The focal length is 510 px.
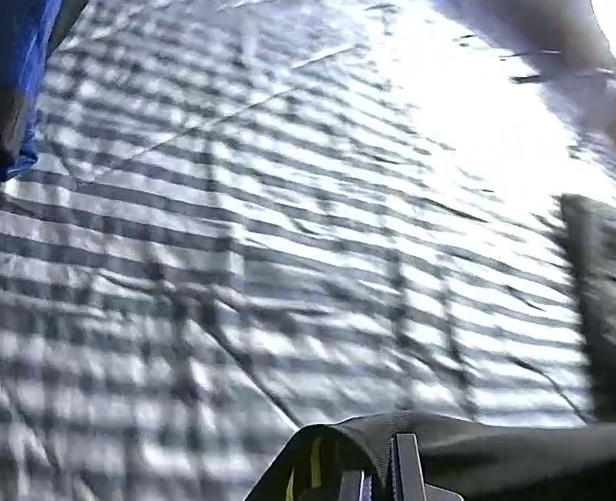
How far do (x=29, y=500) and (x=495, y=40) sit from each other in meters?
0.902

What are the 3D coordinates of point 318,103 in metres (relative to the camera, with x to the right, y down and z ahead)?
(0.007, -0.125, 0.416)

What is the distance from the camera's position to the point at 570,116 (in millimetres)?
809

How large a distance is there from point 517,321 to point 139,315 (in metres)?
0.314

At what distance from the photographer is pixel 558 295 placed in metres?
0.469

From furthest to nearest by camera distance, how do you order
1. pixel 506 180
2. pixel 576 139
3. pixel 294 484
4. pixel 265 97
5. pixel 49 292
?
pixel 576 139, pixel 506 180, pixel 265 97, pixel 49 292, pixel 294 484

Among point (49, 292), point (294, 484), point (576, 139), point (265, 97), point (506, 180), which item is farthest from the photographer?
point (576, 139)

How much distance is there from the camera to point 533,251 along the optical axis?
48.1 centimetres

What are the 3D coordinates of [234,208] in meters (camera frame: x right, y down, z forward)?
(-0.046, -0.027, 0.316)

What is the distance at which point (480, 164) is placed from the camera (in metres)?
0.511

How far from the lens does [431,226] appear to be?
40.9 centimetres

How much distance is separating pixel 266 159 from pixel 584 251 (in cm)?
36.9

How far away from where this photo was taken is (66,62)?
1.001 feet

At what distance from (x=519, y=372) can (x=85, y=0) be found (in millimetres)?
446

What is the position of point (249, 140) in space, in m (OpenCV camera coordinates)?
(-0.042, -0.078, 0.353)

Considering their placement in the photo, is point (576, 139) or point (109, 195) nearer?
point (109, 195)

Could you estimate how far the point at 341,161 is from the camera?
0.393m

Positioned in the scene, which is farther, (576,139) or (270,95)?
(576,139)

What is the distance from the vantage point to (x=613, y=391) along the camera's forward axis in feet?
1.419

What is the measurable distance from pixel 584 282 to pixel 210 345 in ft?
1.360

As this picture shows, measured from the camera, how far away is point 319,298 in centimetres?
31.4

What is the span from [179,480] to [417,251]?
247 millimetres

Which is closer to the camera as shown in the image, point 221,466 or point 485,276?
point 221,466
